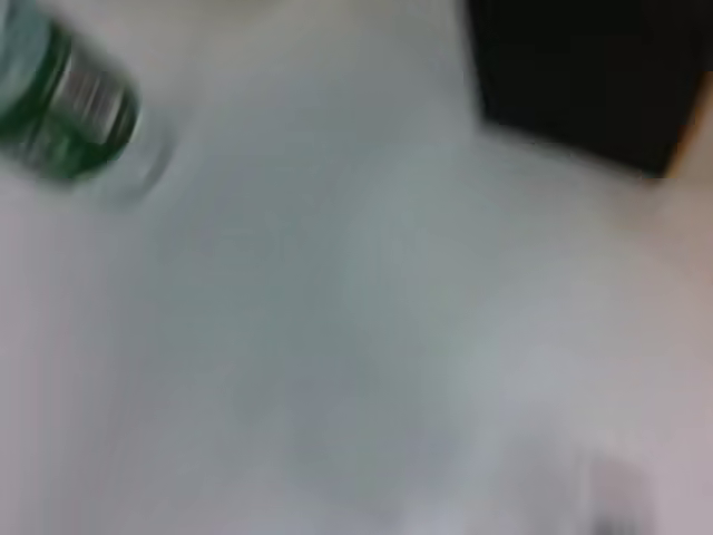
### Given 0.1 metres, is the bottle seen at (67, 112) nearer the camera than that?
No

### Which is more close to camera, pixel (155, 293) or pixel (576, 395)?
pixel (576, 395)

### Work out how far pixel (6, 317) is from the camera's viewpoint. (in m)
0.298

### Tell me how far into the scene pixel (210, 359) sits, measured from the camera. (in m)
0.270

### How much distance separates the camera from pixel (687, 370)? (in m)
0.231

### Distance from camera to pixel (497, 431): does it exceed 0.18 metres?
Yes

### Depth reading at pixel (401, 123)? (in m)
0.284

